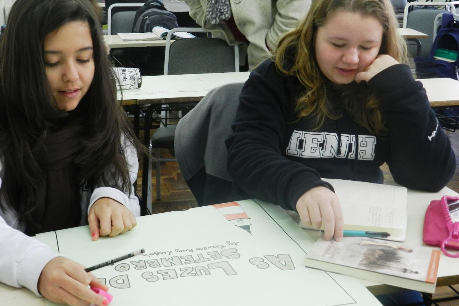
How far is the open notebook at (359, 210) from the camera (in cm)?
108.5
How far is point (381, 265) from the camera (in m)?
0.906
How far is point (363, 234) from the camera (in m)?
0.996
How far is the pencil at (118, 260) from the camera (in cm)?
92.1
